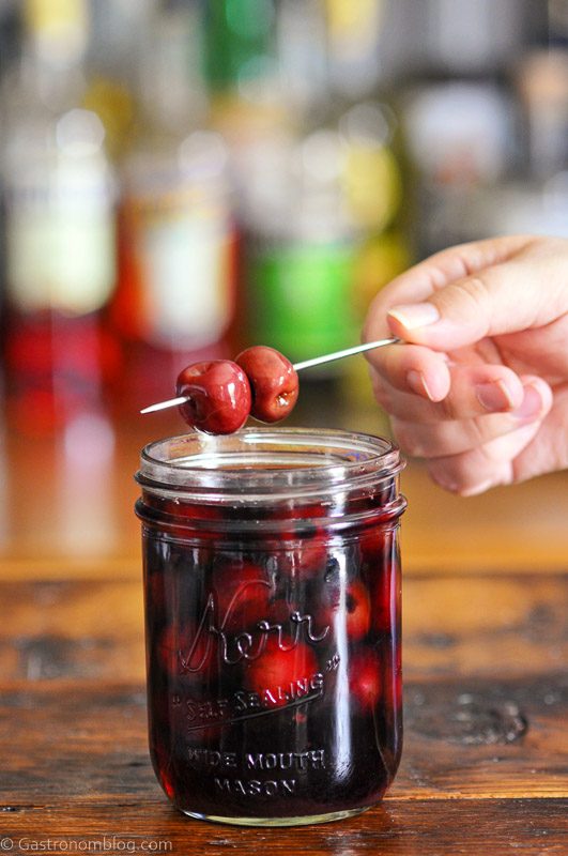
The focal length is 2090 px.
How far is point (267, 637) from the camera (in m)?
0.62
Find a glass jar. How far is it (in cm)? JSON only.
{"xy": [274, 621], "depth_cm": 61.7}
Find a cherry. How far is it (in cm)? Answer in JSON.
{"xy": [270, 382], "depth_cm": 67.9}
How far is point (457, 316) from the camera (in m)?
0.70
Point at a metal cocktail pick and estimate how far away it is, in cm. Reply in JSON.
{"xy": [296, 366], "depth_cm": 69.4}
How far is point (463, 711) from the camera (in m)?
0.74
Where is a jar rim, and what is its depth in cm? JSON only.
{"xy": [266, 463], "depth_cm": 67.4}
